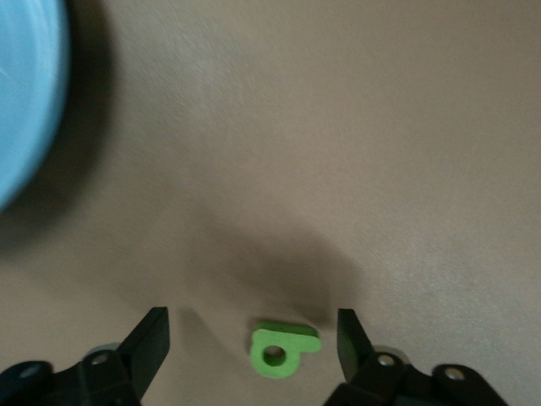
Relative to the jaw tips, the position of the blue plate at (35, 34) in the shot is higher.
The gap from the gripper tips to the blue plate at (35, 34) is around 17 cm.
